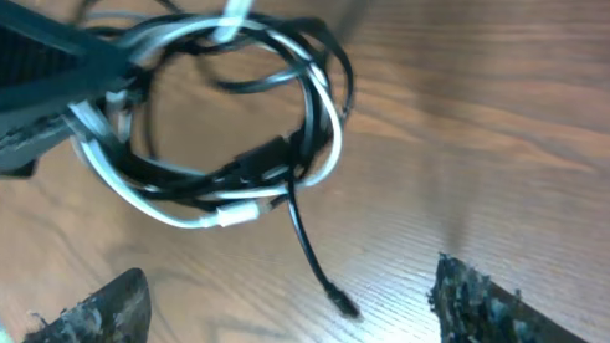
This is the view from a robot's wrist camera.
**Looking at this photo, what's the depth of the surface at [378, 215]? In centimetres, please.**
31.4

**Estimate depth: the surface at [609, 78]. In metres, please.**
0.243

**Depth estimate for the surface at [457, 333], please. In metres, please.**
0.092

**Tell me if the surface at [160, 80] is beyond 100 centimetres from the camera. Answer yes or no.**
No.

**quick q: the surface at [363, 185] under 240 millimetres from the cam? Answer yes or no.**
No.

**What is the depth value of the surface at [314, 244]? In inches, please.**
13.5

